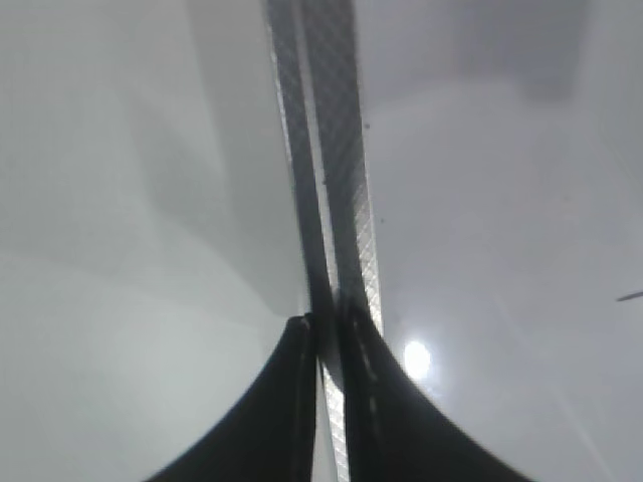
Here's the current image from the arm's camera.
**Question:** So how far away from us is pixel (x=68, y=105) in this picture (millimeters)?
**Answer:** 103 millimeters

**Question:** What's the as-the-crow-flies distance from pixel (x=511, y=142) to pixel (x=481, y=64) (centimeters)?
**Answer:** 1.8 centimeters

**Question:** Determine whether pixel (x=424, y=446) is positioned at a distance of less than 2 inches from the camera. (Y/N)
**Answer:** N

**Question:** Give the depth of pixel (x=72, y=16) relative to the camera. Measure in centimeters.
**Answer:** 9.6 centimeters

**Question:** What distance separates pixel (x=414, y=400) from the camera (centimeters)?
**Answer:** 8.2 centimeters

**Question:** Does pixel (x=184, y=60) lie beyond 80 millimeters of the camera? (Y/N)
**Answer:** Y

